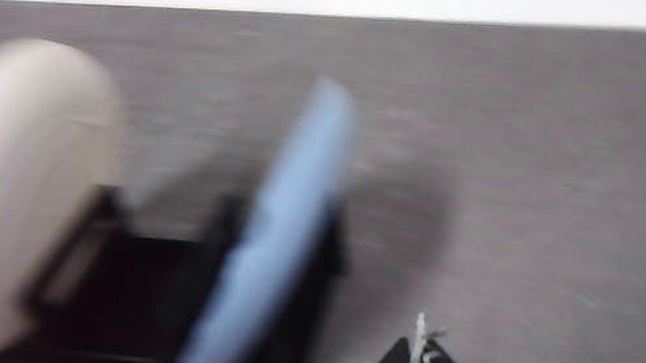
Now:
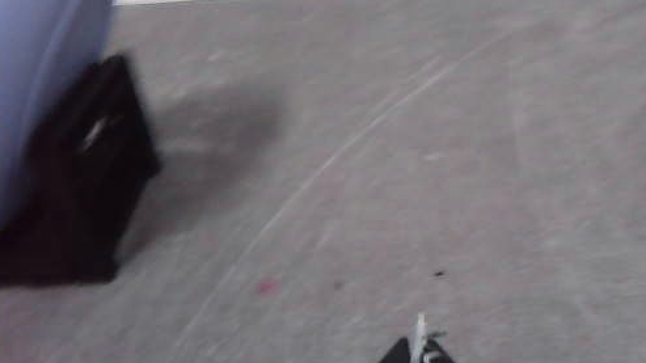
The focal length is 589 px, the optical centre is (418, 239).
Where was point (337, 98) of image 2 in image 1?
[506, 197]
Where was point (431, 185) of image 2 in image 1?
[587, 341]
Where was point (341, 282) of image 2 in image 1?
out of view
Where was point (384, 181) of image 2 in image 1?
[543, 326]
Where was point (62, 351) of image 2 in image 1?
out of view
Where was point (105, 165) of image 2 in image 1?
[315, 304]
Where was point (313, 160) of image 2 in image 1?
[480, 283]
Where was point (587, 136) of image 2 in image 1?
out of view
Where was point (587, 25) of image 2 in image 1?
out of view
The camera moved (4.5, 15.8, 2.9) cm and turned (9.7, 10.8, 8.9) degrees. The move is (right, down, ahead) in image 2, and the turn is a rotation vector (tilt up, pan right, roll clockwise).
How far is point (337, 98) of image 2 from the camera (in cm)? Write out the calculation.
Match in image 1: (506, 197)
Lens distortion: small
Corrected for the turn = (506, 197) rotated by (-9.7, -10.8, -8.9) degrees = (395, 292)
Disparity in y = 292 - 98 = 194 px
Pixels from centre = 292 - 239 = 53 px
Depth = (focal length * move down - pixels from centre * move ahead) / disparity = (589 * 15.8 - 53 * 2.9) / 194 = (9306.2 - 153.7) / 194 = 9152.5 / 194 = 47.2 cm
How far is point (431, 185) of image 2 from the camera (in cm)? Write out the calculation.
Match in image 1: (587, 341)
Lens distortion: small
Corrected for the turn = (587, 341) rotated by (-9.7, -10.8, -8.9) degrees = (498, 422)
Disparity in y = 422 - 185 = 237 px
Pixels from centre = 422 - 239 = 183 px
Depth = (focal length * move down - pixels from centre * move ahead) / disparity = (589 * 15.8 - 183 * 2.9) / 237 = (9306.2 - 530.7) / 237 = 8775.5 / 237 = 37.0 cm
